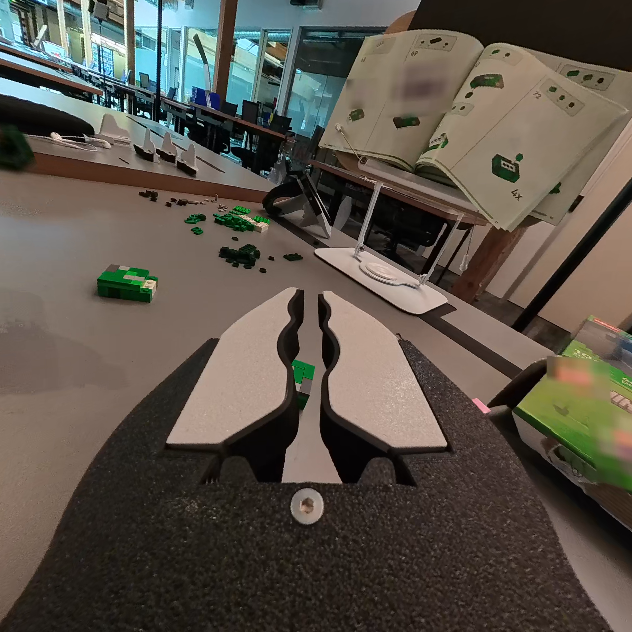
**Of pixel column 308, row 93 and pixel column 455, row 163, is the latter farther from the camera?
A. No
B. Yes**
A.

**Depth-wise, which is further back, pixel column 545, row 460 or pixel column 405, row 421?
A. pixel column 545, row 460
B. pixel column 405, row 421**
A.

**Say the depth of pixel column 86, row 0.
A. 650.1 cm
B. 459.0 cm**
B.

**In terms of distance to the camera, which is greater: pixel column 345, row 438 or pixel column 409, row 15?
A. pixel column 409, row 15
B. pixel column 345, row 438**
A.

